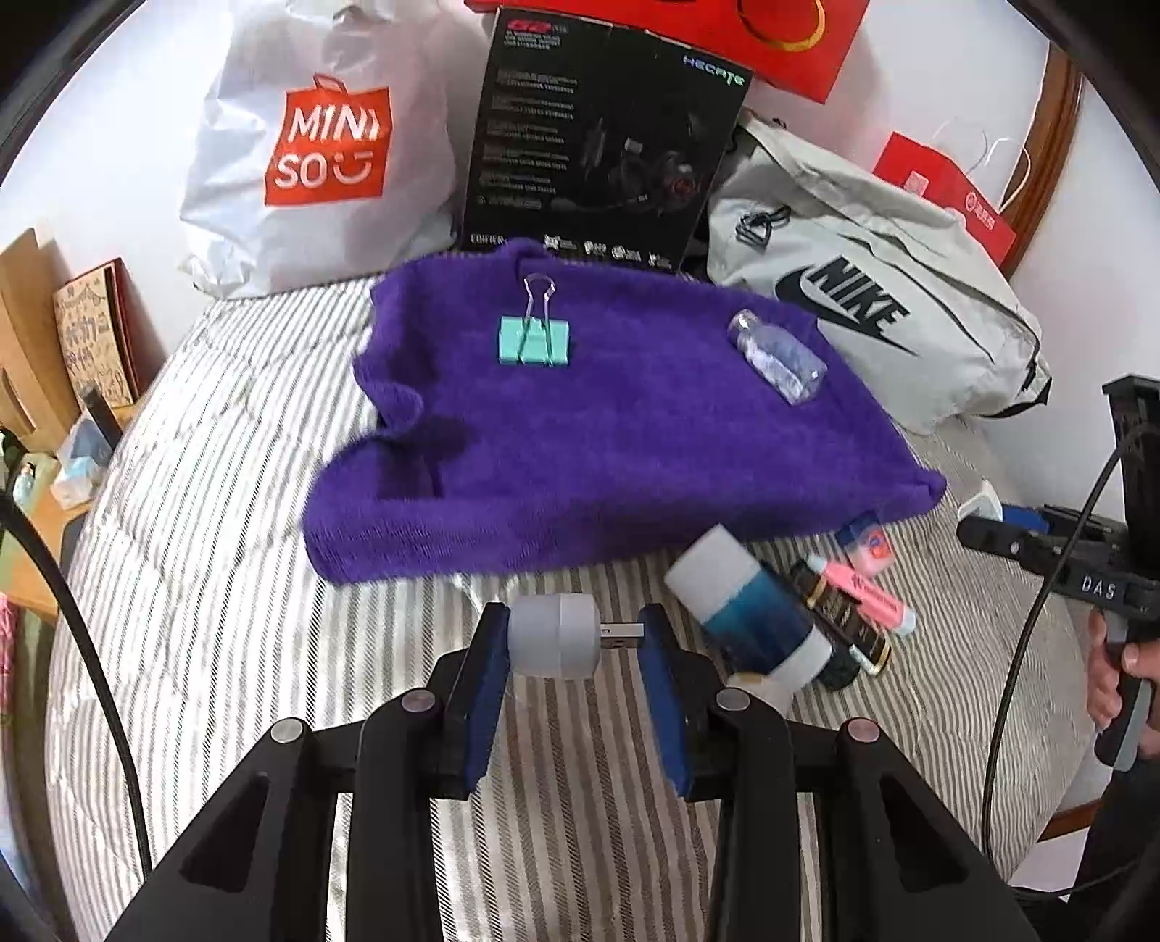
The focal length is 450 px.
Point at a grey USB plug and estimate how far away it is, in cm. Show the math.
Pixel: (554, 636)
Edge pixels: (576, 593), (576, 679)
Span in pixels = 679 − 593 = 86 px
Real span ≈ 2.2 cm
Distance from the camera = focal length × real span ÷ span in pixels = 450 × 2.2 ÷ 86 = 11.5 cm
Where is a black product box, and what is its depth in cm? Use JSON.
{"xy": [601, 146], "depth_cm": 27.3}
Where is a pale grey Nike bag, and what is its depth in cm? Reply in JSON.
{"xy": [870, 289], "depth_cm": 29.1}
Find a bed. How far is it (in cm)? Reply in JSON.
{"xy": [217, 550], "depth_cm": 15.8}
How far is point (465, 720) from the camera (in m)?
0.074
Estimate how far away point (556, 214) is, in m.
0.325
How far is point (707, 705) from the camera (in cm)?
7.5
